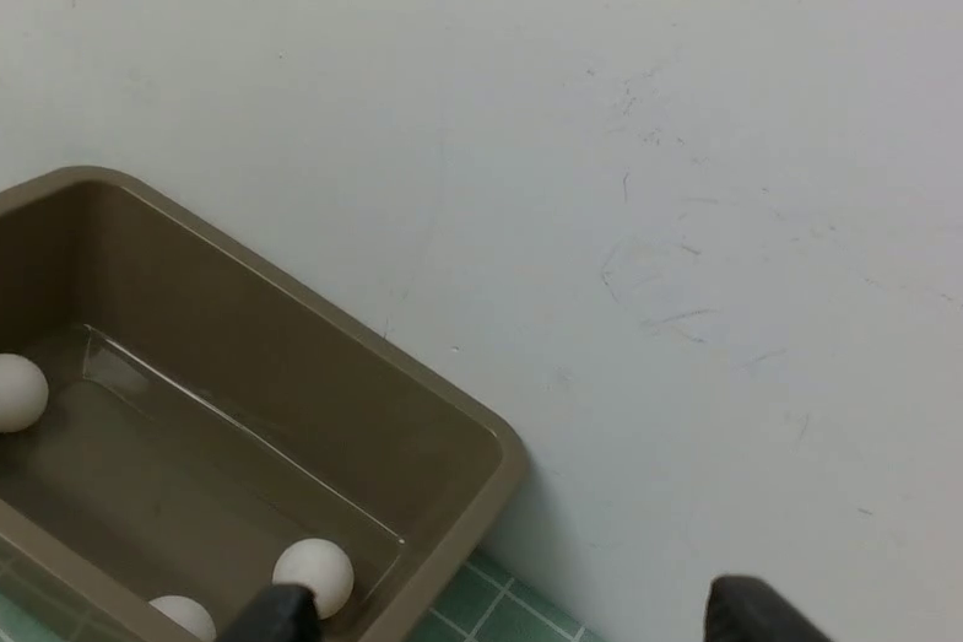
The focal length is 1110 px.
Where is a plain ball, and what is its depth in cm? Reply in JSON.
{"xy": [5, 382], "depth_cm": 58.1}
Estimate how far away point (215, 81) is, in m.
0.594
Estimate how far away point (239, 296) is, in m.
0.624
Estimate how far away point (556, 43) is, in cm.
49.7
